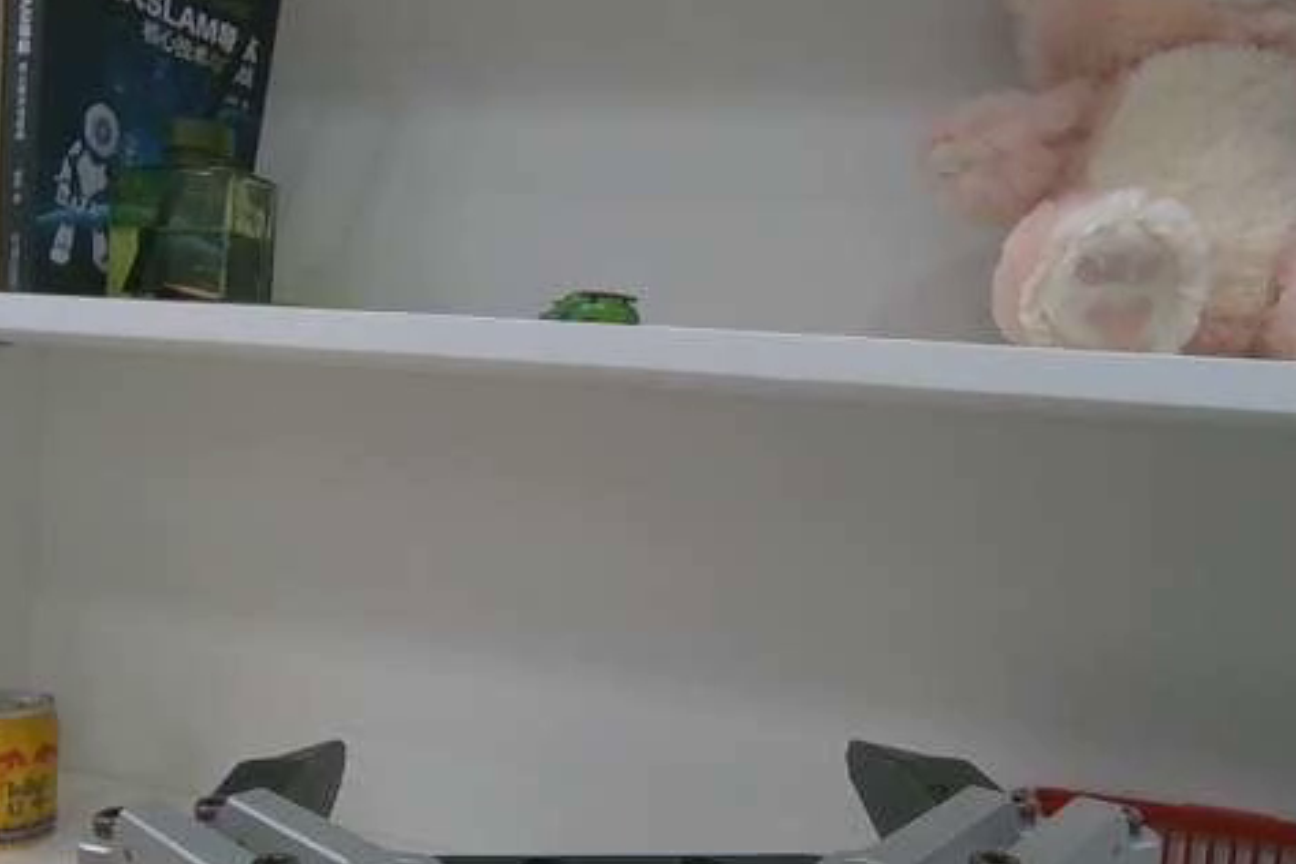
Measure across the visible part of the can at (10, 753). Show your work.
Actual span ≈ 9.5 cm
Endpoints: (10, 693), (10, 843)
Span in pixels = 843 - 693 = 150 px
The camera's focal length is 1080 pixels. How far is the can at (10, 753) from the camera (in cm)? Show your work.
Distance from the camera = focal length · actual span / span in pixels = 1080 · 9.5 / 150 = 68.4 cm
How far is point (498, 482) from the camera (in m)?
0.712
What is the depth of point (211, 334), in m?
0.497
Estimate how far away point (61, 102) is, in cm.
59.9
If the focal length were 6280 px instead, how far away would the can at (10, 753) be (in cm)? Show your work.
Distance from the camera = focal length · actual span / span in pixels = 6280 · 9.5 / 150 = 397.7 cm
